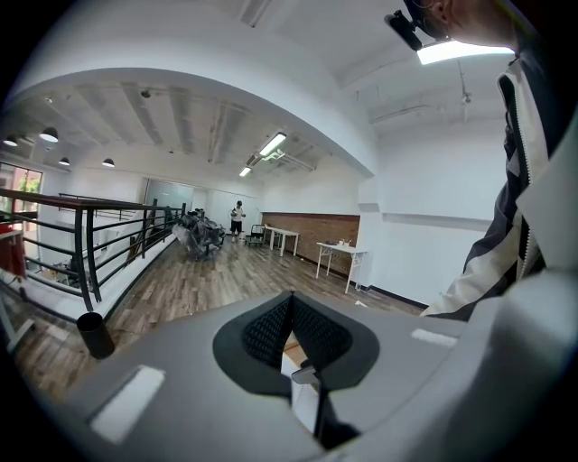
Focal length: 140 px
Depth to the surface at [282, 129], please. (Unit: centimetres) 287.2 centimetres
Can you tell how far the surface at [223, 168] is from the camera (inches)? 210.0 inches
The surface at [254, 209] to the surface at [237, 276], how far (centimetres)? 417.0 centimetres
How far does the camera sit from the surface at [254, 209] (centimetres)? 598.2 centimetres
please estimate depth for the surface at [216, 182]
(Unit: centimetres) 529.1 centimetres
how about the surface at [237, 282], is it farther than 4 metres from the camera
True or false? false
